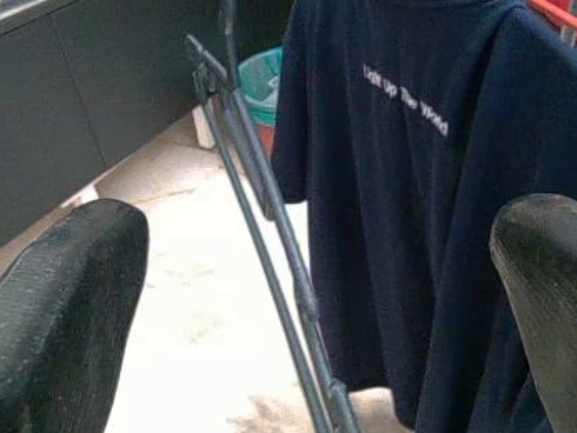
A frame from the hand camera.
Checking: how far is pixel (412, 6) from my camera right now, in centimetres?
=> about 34.3 cm
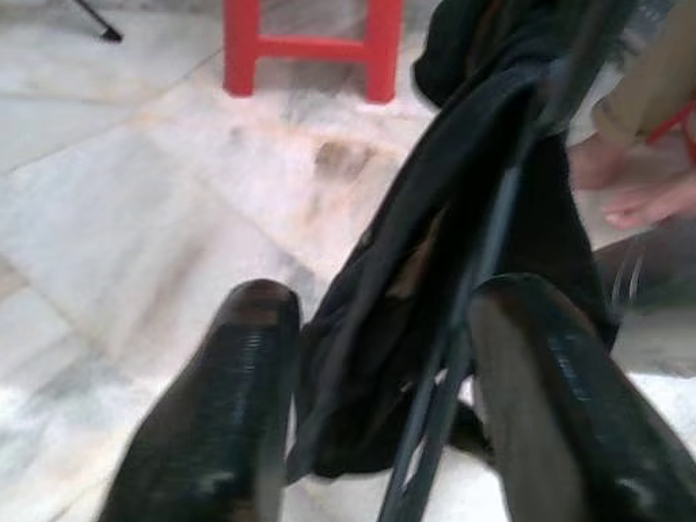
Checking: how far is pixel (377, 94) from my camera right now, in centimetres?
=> about 110.5 cm
